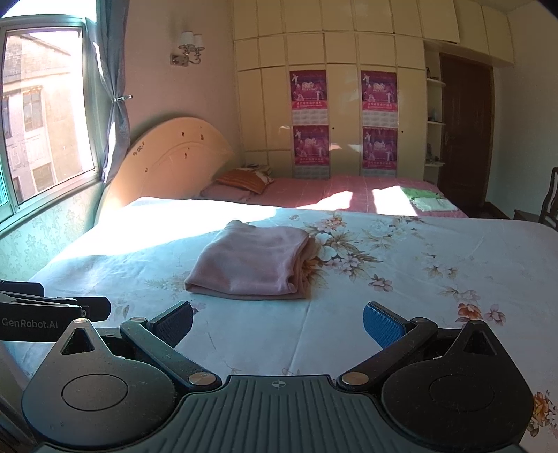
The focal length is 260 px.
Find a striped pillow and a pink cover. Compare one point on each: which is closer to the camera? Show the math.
Striped pillow: at (235, 178), depth ≈ 209.5 cm
Pink cover: at (248, 261), depth ≈ 55.6 cm
Compare the depths: 55.6 < 209.5
Closer to the camera: pink cover
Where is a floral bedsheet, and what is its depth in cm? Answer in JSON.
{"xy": [448, 271], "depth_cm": 50.8}
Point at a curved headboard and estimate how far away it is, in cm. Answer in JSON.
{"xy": [177, 158], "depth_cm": 164.5}
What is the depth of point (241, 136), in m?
2.766
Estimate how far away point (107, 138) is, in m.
1.072
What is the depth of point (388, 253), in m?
0.602
